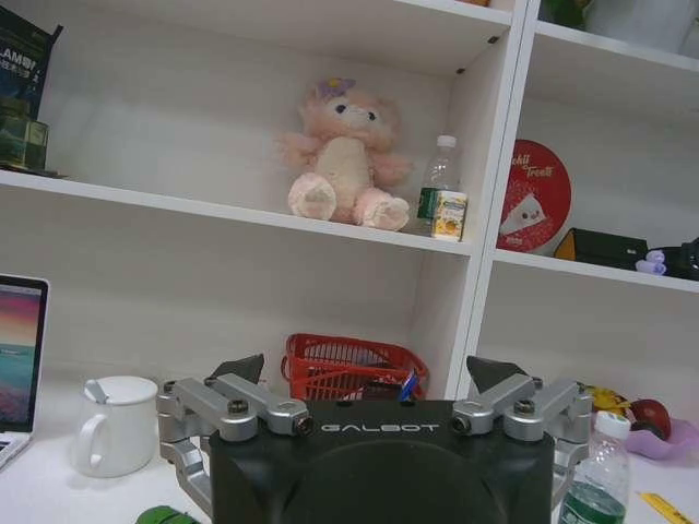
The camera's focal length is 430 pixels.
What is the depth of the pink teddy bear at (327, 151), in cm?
76.3
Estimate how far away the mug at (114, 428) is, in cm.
52.1
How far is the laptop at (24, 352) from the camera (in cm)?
54.1
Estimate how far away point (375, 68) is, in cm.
83.9
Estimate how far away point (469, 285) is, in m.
0.658
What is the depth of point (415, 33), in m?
0.687
